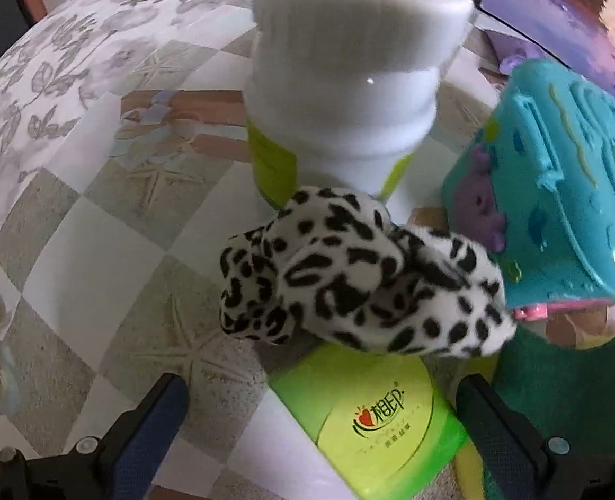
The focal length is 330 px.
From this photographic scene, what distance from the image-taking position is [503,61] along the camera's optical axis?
0.566 ft

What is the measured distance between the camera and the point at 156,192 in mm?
140

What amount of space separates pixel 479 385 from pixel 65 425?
17.0cm

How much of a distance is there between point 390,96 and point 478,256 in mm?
45

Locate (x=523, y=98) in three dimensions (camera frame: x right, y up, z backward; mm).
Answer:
(59, 44, -69)

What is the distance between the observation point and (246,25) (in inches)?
7.59

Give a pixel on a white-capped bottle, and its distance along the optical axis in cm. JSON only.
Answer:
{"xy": [354, 74], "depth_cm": 6.1}

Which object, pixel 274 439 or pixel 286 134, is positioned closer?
pixel 286 134

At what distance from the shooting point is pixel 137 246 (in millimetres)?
130

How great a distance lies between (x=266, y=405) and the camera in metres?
0.11

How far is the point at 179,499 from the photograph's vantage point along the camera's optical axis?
0.310 feet

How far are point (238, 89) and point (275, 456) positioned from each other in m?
0.18

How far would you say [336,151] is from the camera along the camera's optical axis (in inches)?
3.12

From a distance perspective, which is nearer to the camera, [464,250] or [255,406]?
[464,250]

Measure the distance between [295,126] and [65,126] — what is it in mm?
181

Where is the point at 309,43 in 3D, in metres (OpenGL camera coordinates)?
(0.000, 0.041, -0.055)

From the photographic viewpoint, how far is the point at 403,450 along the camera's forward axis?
87mm

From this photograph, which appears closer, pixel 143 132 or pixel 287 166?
pixel 287 166
